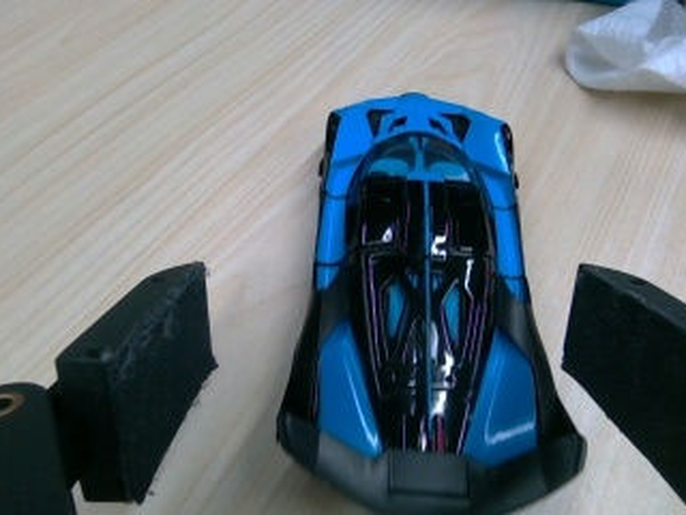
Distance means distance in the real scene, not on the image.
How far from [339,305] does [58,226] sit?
119 mm

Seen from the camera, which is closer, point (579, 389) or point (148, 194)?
point (579, 389)

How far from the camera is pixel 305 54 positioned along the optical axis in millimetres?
226

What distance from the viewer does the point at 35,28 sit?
241mm

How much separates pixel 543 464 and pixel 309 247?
0.328 feet

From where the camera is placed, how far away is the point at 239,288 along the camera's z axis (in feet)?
0.523

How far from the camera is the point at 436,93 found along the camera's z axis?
0.210 m

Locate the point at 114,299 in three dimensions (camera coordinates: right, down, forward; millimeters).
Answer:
(-77, 14, 158)

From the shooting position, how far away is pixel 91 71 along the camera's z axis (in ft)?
0.727

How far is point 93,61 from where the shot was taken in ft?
0.742

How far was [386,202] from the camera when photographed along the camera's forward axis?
13.8cm

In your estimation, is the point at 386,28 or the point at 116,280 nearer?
the point at 116,280

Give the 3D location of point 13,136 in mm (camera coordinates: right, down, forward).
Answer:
(-141, -52, 200)

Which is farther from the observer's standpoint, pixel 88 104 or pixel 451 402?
pixel 88 104

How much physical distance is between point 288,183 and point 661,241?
0.460 feet

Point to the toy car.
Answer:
(425, 290)

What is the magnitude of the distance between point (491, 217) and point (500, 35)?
14.1cm

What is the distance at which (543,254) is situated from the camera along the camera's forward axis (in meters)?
0.165
